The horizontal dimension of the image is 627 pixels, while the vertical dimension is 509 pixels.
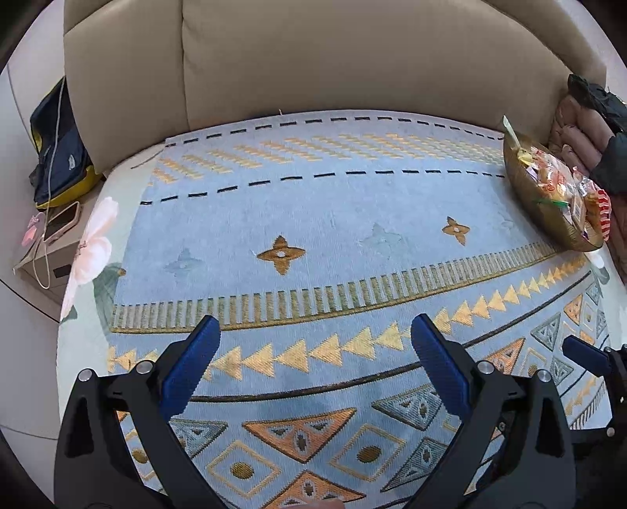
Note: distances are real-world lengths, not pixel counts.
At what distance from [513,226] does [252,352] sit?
35.6 centimetres

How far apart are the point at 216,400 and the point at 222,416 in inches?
0.54

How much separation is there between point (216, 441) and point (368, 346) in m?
0.15

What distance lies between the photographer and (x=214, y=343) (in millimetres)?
106

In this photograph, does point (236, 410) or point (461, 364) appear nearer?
point (461, 364)

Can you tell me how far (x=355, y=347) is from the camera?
179 millimetres

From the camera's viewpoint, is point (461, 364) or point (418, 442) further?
point (418, 442)

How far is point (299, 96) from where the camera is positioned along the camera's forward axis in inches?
12.82

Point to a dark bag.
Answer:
(54,144)

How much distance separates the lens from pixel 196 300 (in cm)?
19.5

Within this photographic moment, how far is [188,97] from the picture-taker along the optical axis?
29.0 cm

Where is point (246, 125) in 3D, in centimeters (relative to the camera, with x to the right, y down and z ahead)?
(-10.5, -19.7, 33.0)

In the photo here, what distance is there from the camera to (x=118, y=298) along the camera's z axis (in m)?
0.19

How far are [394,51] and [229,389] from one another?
491mm

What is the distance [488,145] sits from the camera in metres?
0.36

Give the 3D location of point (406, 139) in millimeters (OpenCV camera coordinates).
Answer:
(146, -178, 332)

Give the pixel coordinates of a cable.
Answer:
(45,253)

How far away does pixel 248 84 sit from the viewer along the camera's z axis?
0.973 ft

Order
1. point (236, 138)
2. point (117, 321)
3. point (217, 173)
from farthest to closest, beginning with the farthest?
point (236, 138)
point (217, 173)
point (117, 321)
